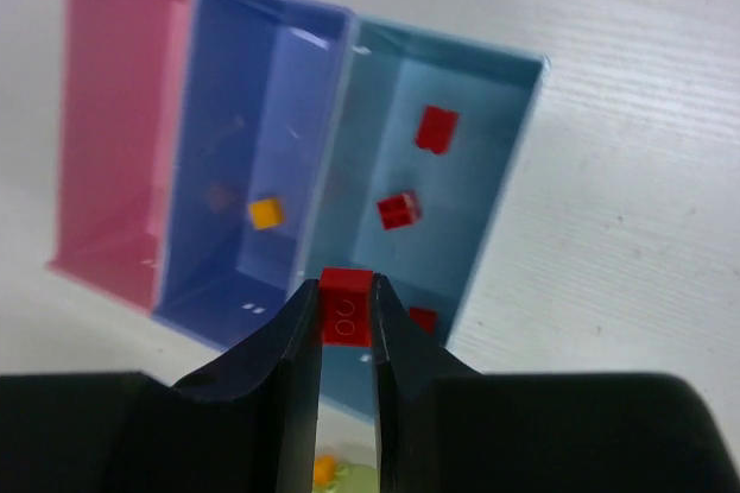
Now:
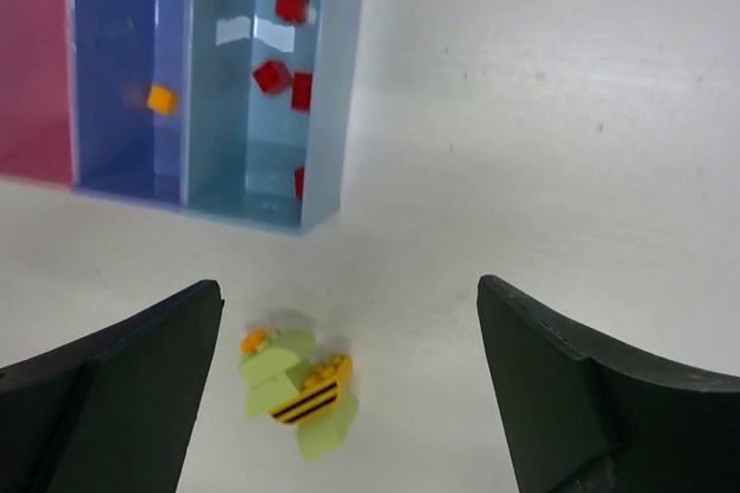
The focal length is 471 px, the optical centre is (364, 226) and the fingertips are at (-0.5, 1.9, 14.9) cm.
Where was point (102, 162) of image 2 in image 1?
[185, 277]
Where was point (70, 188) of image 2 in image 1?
[148, 313]
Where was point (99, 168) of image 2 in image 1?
[181, 285]
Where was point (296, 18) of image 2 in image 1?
[437, 148]
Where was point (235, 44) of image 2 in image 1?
[358, 163]
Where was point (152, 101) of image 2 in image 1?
[254, 214]
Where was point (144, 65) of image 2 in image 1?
[245, 162]
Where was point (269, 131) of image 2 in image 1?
[379, 262]
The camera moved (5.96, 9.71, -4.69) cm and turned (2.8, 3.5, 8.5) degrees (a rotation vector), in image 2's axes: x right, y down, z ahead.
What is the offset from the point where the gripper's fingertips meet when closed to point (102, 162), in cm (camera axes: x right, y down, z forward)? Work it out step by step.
Same point in image 1: (185, 277)
Lens distortion: small
Without the rotation = (185, 277) rotated by (-2.8, -3.5, -8.5) degrees = (161, 331)
Disparity in y = 331 - 162 = 169 px
Pixels from centre = 331 - 226 = 105 px
Depth = (focal length * move down - pixels from centre * move ahead) / disparity = (471 * 9.71 - 105 * (-4.69)) / 169 = (4573.41 - (-492.45)) / 169 = 5065.86 / 169 = 30.0 cm
Right of the camera ≈ -16.9 cm
Down from the camera ≈ -4.1 cm
From the fingertips = (right, down, depth) - fingertips = (-16.9, -4.1, 30.0) - (-0.5, 1.9, 14.9) = (-16.4, -6.0, 15.1) cm
If I closed now, would that point be between the fingertips? no
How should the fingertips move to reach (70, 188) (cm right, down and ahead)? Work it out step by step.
Same point in image 1: (148, 313)
Lens distortion: small
Without the rotation = (148, 313) rotated by (-2.8, -3.5, -8.5) degrees = (127, 375)
Disparity in y = 375 - 188 = 187 px
Pixels from centre = 375 - 226 = 149 px
Depth = (focal length * move down - pixels from centre * move ahead) / disparity = (471 * 9.71 - 149 * (-4.69)) / 187 = (4573.41 - (-698.81)) / 187 = 5272.22 / 187 = 28.2 cm
Right of the camera ≈ -17.8 cm
Down from the camera ≈ -2.3 cm
From the fingertips = (right, down, depth) - fingertips = (-17.8, -2.3, 28.2) - (-0.5, 1.9, 14.9) = (-17.3, -4.2, 13.3) cm
If I closed now, would that point be between the fingertips? no
